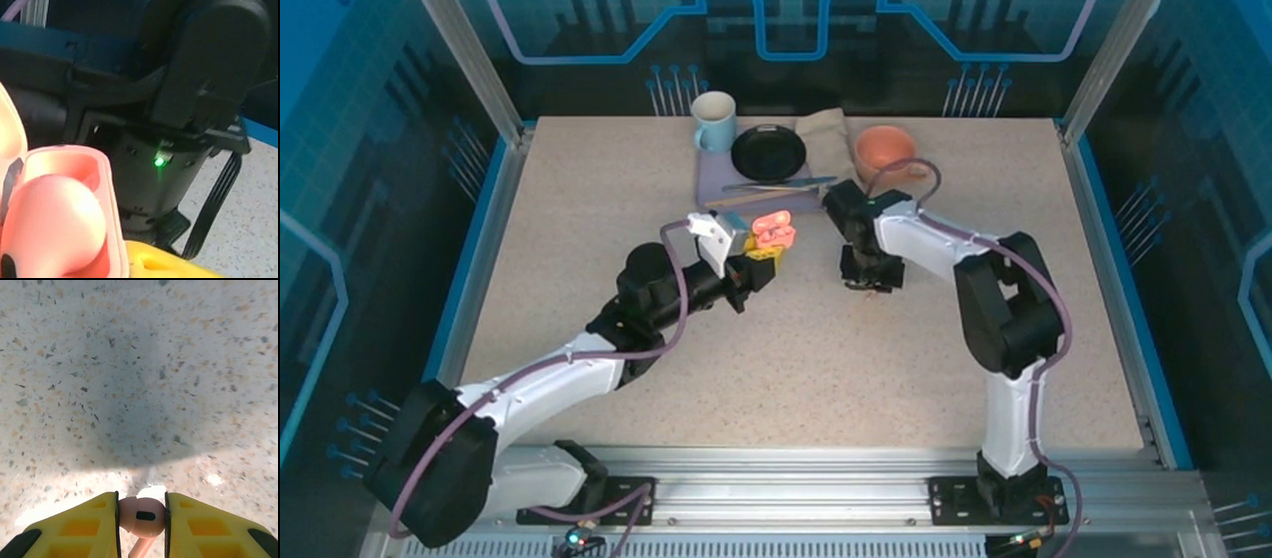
What distance separates the spot at pixel (33, 99) from the camera (cm)? A rough figure will do. Tell me briefly.
Answer:
20 centimetres.
What's the camera depth reading for the spot at pixel (171, 71) (cm)? A rough figure will do. Answer in a sentence.
Answer:
It's 17 centimetres away.
Estimate how far from the lens the spot at pixel (91, 110) is. (in cm) A rough figure will do. Tell me briefly.
Answer:
Looks like 20 centimetres.
Check which of the spot at pixel (189, 146) and the spot at pixel (209, 182) is farther from the camera. Answer in a sentence.
Answer:
The spot at pixel (209, 182) is farther.
So how far is the spot at pixel (91, 110) from the spot at pixel (146, 77) (cm)? A rough figure will do. Tell me briefly.
Answer:
Best guess: 3 centimetres.
Is the spot at pixel (146, 77) more in the foreground than the spot at pixel (258, 177)?
Answer:
yep
Please give distance of the spot at pixel (209, 182) from the spot at pixel (189, 146). (in cm) A rough figure will do. Answer in a sentence.
Answer:
They're about 37 centimetres apart.
